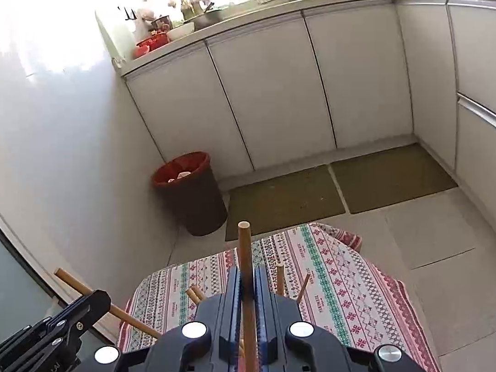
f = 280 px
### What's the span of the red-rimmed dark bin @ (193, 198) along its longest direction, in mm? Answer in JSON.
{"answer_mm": 368}

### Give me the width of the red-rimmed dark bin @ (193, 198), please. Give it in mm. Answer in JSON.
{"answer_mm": 233}

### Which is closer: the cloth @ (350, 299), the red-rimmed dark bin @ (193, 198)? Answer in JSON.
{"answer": "cloth"}

